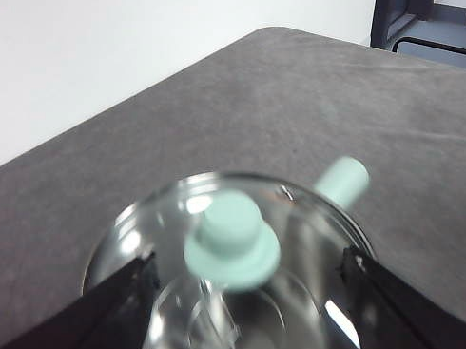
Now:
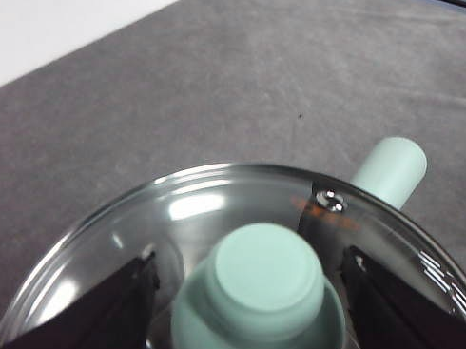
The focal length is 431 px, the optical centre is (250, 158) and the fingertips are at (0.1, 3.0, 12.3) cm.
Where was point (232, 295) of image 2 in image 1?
[214, 223]
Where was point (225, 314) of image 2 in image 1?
[211, 234]
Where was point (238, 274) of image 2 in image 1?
[218, 214]
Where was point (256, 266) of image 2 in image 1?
[227, 211]
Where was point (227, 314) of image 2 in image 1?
[212, 233]
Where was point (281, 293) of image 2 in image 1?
[239, 222]
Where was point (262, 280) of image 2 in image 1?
[229, 216]
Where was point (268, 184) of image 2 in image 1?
[247, 187]
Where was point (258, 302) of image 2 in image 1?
[226, 222]
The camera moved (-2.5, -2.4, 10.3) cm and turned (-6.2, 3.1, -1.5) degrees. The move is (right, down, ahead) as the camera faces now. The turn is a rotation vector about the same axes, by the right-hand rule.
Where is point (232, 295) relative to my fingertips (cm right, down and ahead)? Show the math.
In image 1: (214, 223)
Lens distortion: small
With the camera's turn undone = (214, 223) rotated by (6.2, -3.1, 1.5) degrees = (190, 175)
Disparity in y = 175 - 295 = -120 px
Pixels from centre = 175 - 158 = 17 px
Depth = (focal length * move down - pixels from centre * move ahead) / disparity = (431 * (-2.4) - 17 * 10.3) / (-120) = (-1034.4 - 175.1) / (-120) = -1209.5 / (-120) = 10.1 cm
Right of the camera = (x - centre x) * depth / focal length = (232 - 250) * 10.1 / 431 = -0.4 cm
Down from the camera = (y - centre y) * depth / focal length = (295 - 158) * 10.1 / 431 = 3.2 cm
Offset = (right, down, depth) - fingertips = (-0.4, 3.2, 10.1) - (0.1, 3.0, 12.3) = (-0.5, 0.2, -2.2) cm
Between the fingers? yes
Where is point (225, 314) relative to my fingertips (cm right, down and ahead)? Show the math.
In image 1: (211, 234)
Lens distortion: small
With the camera's turn undone = (211, 234) rotated by (6.2, -3.1, 1.5) degrees = (187, 186)
Disparity in y = 186 - 314 = -128 px
Pixels from centre = 186 - 158 = 28 px
Depth = (focal length * move down - pixels from centre * move ahead) / disparity = (431 * (-2.4) - 28 * 10.3) / (-128) = (-1034.4 - 288.4) / (-128) = -1322.8 / (-128) = 10.3 cm
Right of the camera = (x - centre x) * depth / focal length = (225 - 250) * 10.3 / 431 = -0.6 cm
Down from the camera = (y - centre y) * depth / focal length = (314 - 158) * 10.3 / 431 = 3.7 cm
Offset = (right, down, depth) - fingertips = (-0.6, 3.7, 10.3) - (0.1, 3.0, 12.3) = (-0.7, 0.7, -2.0) cm
Between the fingers? yes
